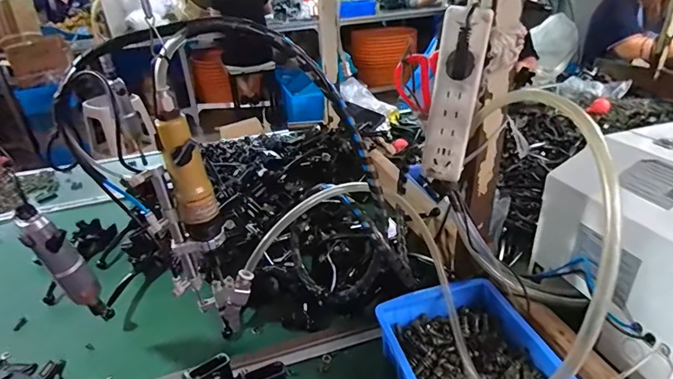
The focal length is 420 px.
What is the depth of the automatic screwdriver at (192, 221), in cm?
47.2
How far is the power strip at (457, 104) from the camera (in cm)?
48.0
